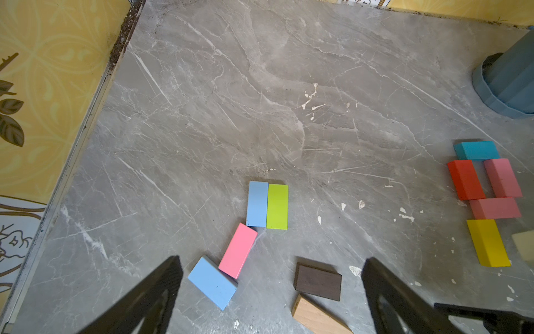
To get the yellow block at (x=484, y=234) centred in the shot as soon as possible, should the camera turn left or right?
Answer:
Right.
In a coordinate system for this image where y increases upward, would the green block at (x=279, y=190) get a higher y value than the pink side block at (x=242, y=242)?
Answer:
Yes.
